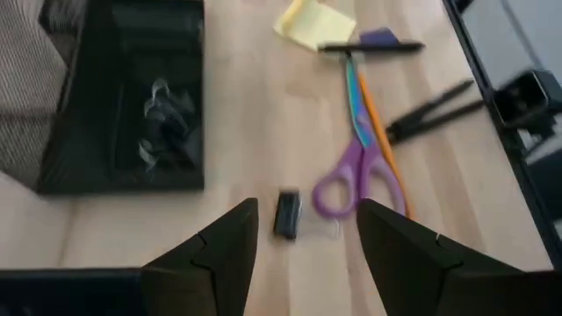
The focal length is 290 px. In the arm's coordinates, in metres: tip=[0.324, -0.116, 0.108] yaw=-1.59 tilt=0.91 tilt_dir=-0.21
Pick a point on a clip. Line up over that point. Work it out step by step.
Clip: pixel (287, 213)
Where the gripper would land: (263, 263)
Error right in the picture ≈ 0.015 m
Error up in the picture ≈ 0.035 m
Picture right, in the arm's axes = (cos(yaw), sin(yaw)) = (cos(-1.59), sin(-1.59)) = (-0.019, -1.000)
Picture up, in the arm's axes = (-sin(yaw), cos(yaw)) = (1.000, -0.019)
Move = error right × picture right + error up × picture up = 0.015 × (-0.019, -1.000) + 0.035 × (1.000, -0.019) = (0.035, -0.016) m
Goal = tip + move = (0.324, -0.116) + (0.035, -0.016) = (0.359, -0.132) m
Length of the move = √(0.035² + (-0.016)²) = 0.038 m
Lined up before the move (within 0.02 m)? 0.038 ≥ 0.02, so no
